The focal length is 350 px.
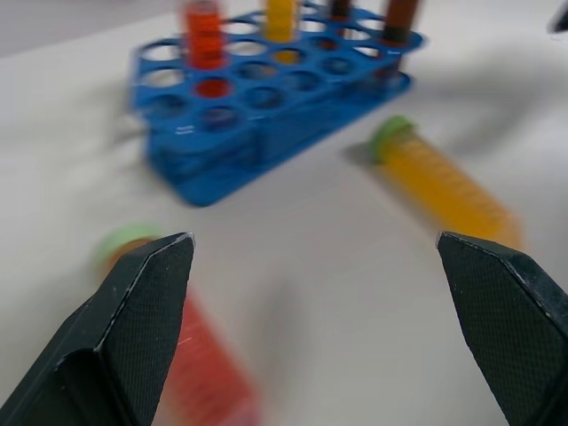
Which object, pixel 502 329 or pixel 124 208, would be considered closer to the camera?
pixel 502 329

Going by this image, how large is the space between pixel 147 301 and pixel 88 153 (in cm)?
21.7

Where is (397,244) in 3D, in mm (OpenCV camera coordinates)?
(66, 18, 204)

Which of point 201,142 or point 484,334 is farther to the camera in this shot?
point 201,142

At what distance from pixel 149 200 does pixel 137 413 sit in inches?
6.87

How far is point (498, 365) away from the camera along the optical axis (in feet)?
0.242

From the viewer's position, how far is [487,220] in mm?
191

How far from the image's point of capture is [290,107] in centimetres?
22.3

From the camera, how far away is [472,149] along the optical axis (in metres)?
0.263

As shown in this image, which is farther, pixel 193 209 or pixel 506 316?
pixel 193 209

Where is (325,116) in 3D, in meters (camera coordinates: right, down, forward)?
(0.031, -0.072, 0.260)

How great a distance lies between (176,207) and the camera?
8.65 inches

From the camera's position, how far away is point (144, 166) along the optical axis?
0.243 metres

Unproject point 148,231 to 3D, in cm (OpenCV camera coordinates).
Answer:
(-7.0, 0.9, 18.2)

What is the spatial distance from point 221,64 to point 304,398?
21.9 cm

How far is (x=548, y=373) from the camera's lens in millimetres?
60

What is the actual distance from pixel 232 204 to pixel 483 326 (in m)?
0.167

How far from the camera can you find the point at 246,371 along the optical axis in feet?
0.505

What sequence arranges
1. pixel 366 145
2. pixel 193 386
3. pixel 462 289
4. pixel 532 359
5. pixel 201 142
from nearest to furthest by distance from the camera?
pixel 532 359 → pixel 462 289 → pixel 193 386 → pixel 201 142 → pixel 366 145

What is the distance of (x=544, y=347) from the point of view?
0.199ft

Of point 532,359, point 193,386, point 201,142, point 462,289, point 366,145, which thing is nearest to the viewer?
point 532,359

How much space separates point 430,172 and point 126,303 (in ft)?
0.653

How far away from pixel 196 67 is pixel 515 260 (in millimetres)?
235
